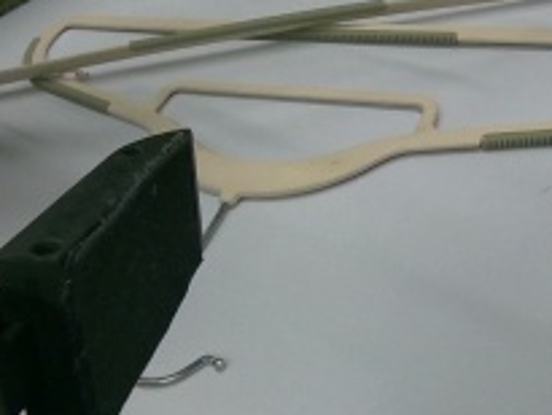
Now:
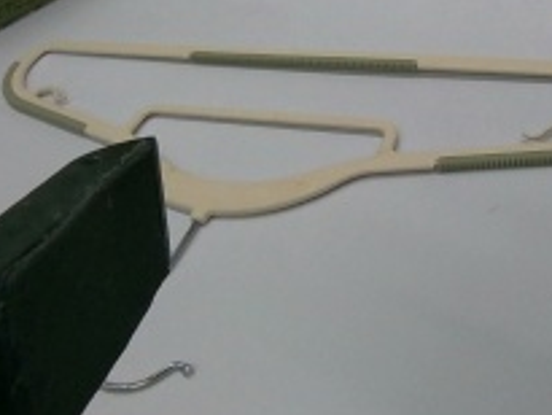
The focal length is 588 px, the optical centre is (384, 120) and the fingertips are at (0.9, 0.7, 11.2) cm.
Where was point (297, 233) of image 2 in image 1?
[331, 215]
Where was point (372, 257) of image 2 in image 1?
[415, 242]
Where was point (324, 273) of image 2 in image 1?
[363, 259]
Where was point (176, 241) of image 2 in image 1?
[206, 224]
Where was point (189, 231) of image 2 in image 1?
[218, 213]
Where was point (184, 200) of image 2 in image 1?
[213, 182]
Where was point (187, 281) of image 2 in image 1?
[218, 267]
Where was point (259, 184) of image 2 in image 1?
[292, 164]
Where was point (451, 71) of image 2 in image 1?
[495, 43]
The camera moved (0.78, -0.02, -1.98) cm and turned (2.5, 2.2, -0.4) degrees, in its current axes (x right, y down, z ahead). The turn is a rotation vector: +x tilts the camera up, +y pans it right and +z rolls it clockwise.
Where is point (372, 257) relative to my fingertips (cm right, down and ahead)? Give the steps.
Match in image 1: (415, 242)
Lens distortion: small
Corrected for the turn = (415, 242) rotated by (-2.5, -2.2, 0.4) degrees = (392, 269)
Shift in x = 392 − 372 = 20 px
Pixels from centre = 392 − 384 = 8 px
Depth = (focal length × move right − pixels from centre × move ahead) ÷ shift = (588 × 0.78 − 8 × (-1.98)) ÷ 20 = (458.64 − (-15.84)) ÷ 20 = 474.48 ÷ 20 = 23.7 cm
Right of the camera = (x − centre x) × depth ÷ focal length = (372 − 384) × 23.7 ÷ 588 = -0.5 cm
Down from the camera = (y − centre y) × depth ÷ focal length = (257 − 120) × 23.7 ÷ 588 = 5.5 cm
From the fingertips = (right, down, depth) − fingertips = (-0.5, 5.5, 23.7) − (0.9, 0.7, 11.2) = (-1.4, 4.8, 12.5) cm
Between the fingers? no
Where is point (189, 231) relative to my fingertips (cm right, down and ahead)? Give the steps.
Match in image 1: (218, 213)
Lens distortion: small, but the shift is too small to rely on once the turn is undone
Depth ≈ 26.1 cm
Right of the camera = (x − centre x) × depth ÷ focal length = (189 − 384) × 26.1 ÷ 588 = -8.7 cm
Down from the camera = (y − centre y) × depth ÷ focal length = (231 − 120) × 26.1 ÷ 588 = 4.9 cm
From the fingertips = (right, down, depth) − fingertips = (-8.7, 4.9, 26.1) − (0.9, 0.7, 11.2) = (-9.6, 4.2, 14.9) cm
Between the fingers? no
